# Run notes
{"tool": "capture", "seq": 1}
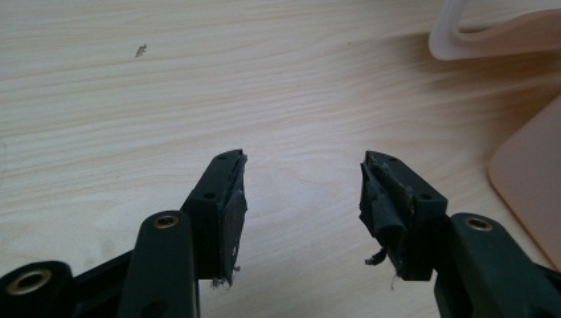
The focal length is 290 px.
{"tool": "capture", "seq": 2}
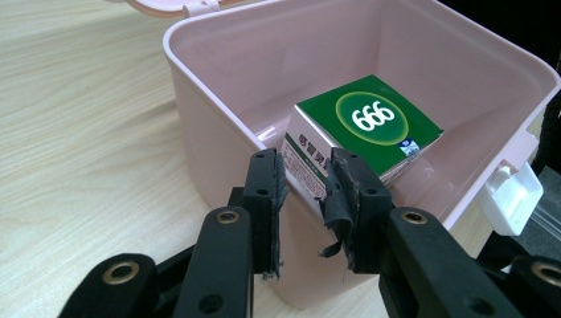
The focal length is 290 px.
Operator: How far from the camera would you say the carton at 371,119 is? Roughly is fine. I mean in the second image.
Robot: Around 8 inches.
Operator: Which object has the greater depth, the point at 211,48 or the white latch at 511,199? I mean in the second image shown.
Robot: The point at 211,48.
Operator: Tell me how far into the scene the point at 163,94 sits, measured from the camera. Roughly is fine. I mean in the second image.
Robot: Around 12 inches.
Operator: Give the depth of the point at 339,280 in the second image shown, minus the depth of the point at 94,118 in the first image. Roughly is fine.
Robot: -2 inches.
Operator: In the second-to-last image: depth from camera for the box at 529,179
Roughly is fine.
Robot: Around 6 inches.
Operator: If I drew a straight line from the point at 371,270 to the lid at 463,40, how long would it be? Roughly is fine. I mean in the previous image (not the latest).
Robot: Around 7 inches.
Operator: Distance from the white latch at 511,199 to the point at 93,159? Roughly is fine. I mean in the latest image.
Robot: Around 11 inches.
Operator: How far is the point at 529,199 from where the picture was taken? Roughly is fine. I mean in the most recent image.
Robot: Around 6 inches.
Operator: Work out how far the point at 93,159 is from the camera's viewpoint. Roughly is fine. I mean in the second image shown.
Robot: Around 9 inches.
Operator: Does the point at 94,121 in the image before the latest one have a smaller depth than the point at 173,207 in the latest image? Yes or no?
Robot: Yes.
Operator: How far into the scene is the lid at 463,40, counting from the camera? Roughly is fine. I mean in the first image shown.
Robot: Around 8 inches.
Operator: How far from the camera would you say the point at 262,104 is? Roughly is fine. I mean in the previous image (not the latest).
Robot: Around 8 inches.
